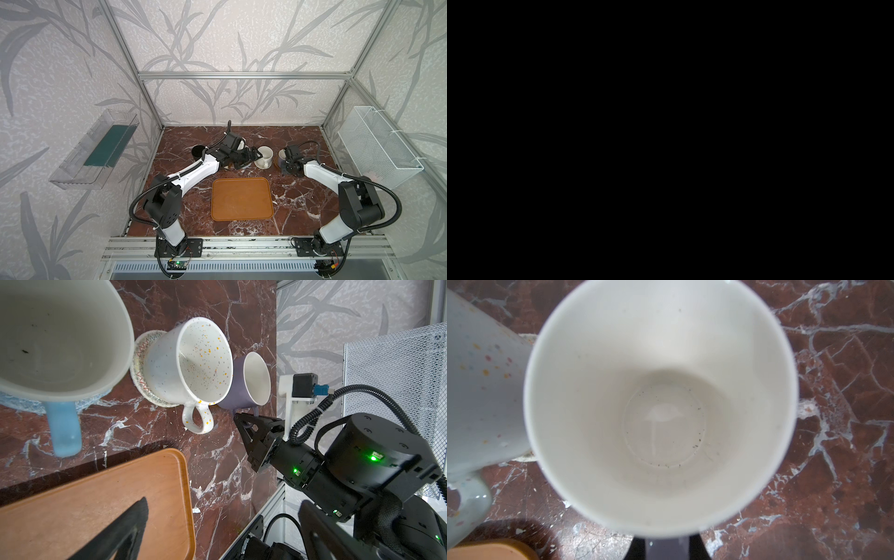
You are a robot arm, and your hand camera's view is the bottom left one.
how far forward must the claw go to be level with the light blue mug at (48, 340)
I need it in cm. Roughly 11.0 cm.
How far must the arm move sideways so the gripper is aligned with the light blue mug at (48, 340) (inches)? I'd say 6.7 in left.
